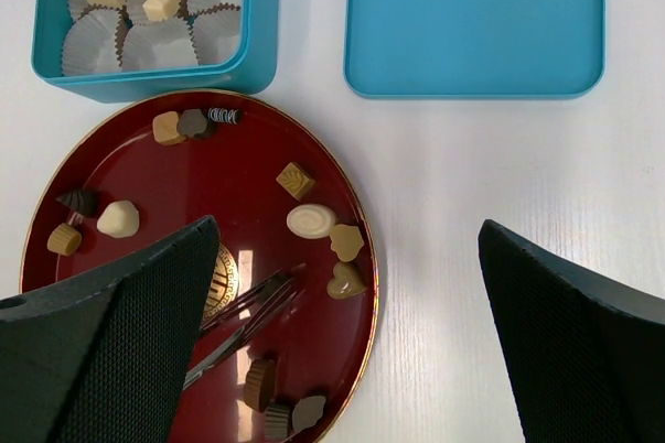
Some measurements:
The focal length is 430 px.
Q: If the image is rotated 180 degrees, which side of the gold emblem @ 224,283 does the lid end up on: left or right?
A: left
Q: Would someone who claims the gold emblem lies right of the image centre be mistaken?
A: yes
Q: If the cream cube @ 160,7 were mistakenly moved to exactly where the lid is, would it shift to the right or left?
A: right
